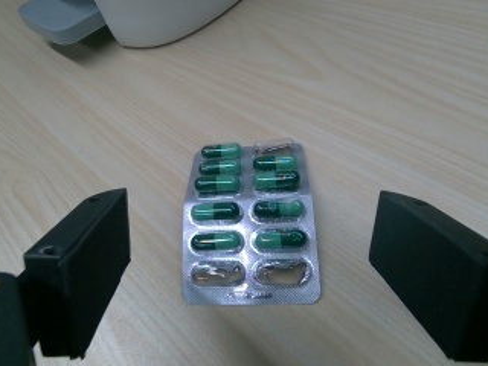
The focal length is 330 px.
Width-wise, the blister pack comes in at 0.057 m.
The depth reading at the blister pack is 0.144 m.
